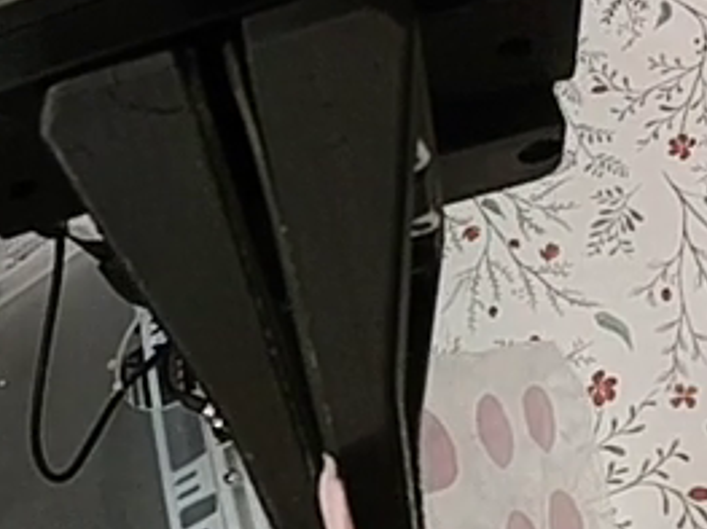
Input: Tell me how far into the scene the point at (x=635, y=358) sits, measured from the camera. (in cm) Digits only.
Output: 47.3
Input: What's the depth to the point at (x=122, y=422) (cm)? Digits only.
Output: 62.7
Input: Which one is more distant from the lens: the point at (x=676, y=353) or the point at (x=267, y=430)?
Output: point at (x=676, y=353)
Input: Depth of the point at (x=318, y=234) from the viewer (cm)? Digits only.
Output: 10.1
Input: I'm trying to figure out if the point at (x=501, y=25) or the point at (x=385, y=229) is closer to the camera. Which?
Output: point at (x=385, y=229)
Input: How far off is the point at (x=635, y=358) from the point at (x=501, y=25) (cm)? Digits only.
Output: 37.6
